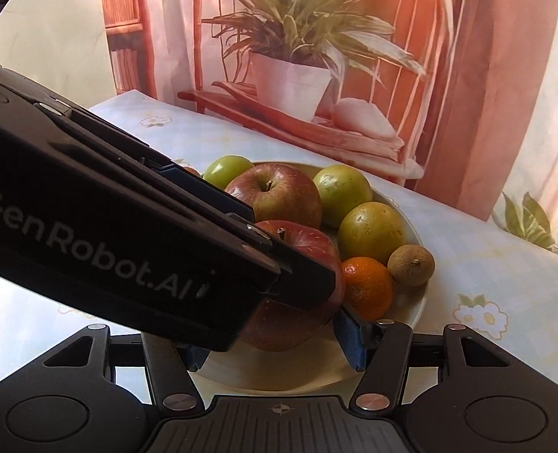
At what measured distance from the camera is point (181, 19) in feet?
1.556

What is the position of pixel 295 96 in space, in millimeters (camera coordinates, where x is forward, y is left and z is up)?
(440, -23, 185)

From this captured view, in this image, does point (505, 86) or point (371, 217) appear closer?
point (371, 217)

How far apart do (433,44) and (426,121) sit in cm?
9.8

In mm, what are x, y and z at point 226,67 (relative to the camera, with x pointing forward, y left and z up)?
(493, 87, 264)

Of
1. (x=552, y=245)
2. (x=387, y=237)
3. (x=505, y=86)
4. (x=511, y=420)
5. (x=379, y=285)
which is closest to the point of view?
(x=511, y=420)

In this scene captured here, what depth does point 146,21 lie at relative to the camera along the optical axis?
1.686 ft

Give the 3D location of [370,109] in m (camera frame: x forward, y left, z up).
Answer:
(0.389, -0.117, 0.150)

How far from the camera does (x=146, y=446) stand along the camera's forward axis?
0.043m

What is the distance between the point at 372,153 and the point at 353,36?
0.160 m

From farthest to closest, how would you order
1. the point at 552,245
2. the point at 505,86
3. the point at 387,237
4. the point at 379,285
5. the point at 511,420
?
1. the point at 552,245
2. the point at 505,86
3. the point at 387,237
4. the point at 379,285
5. the point at 511,420

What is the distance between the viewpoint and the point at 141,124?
0.405 metres

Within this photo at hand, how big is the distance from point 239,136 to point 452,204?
0.298m

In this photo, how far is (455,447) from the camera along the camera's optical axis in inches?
1.57

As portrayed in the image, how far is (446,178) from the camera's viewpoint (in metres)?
0.391

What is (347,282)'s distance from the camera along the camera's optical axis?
17.6 centimetres

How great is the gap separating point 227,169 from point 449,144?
28.6 cm

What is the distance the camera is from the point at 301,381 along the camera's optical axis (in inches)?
5.83

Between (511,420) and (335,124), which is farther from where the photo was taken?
(335,124)

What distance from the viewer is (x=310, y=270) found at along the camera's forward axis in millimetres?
101

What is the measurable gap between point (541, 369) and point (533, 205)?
0.261 meters

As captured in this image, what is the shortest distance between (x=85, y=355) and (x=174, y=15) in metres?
0.590

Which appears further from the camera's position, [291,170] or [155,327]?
[291,170]
